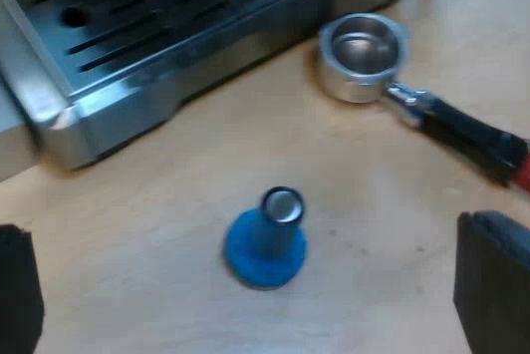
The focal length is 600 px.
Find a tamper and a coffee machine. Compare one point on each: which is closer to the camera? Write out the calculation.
Tamper: pixel (265, 239), depth ≈ 33.8 cm
Coffee machine: pixel (183, 5), depth ≈ 40.3 cm
Comparison: 33.8 < 40.3
Answer: tamper
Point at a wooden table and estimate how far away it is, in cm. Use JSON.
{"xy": [153, 175], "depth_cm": 39.9}
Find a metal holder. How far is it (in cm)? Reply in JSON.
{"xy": [361, 55], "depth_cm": 44.2}
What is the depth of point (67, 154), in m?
0.367
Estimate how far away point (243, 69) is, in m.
0.451
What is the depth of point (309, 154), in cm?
42.0
